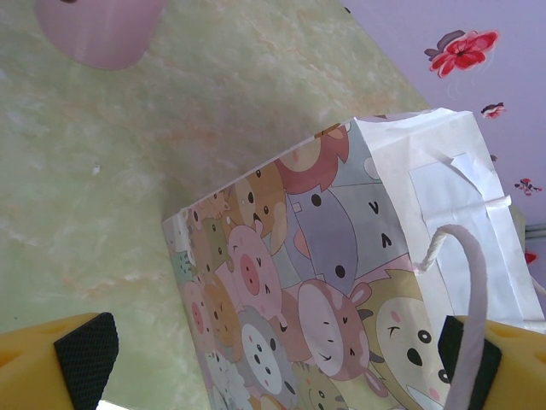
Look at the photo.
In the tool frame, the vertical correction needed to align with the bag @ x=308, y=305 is 2.5 inches down.
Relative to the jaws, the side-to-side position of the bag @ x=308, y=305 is 0.7 inches right.
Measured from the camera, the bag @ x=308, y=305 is 7.1 inches away.
